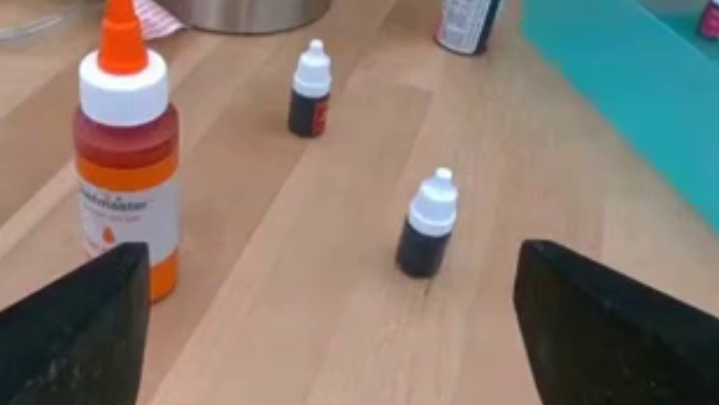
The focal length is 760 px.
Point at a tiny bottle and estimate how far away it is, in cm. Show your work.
Pixel: (315, 66)
Edges: (305, 136), (317, 39)
Apparent size = √((317 - 305)² + (136 - 39)²) = 98 px
Physical size ≈ 4.9 cm
Distance from the camera = focal length · physical size / apparent size = 760 · 4.9 / 98 = 38.0 cm
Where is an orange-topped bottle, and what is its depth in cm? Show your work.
Pixel: (129, 124)
Edges: (75, 144), (178, 144)
Apparent size = 178 - 75 = 103 px
Physical size ≈ 3.3 cm
Distance from the camera = focal length · physical size / apparent size = 760 · 3.3 / 103 = 24.3 cm
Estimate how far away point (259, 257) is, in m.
0.309
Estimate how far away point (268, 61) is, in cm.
43.6
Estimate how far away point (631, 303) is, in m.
0.083
